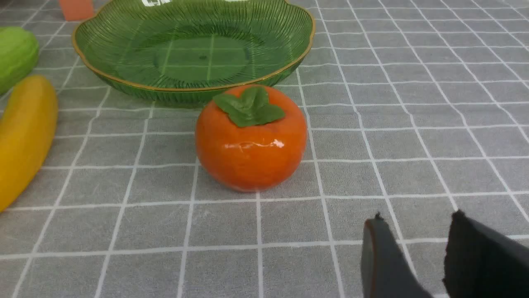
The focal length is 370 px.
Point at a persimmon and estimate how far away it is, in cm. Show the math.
Location: (250, 143)
Edge pixels: (196, 143), (307, 132)
Apparent size = √((307 − 196)² + (143 − 132)²) = 112 px
Physical size ≈ 7.8 cm
Depth = focal length × physical size ÷ apparent size = 370 × 7.8 ÷ 112 = 25.8 cm
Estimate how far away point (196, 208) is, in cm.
26.8
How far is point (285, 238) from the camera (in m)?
0.251
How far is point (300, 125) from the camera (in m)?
0.264
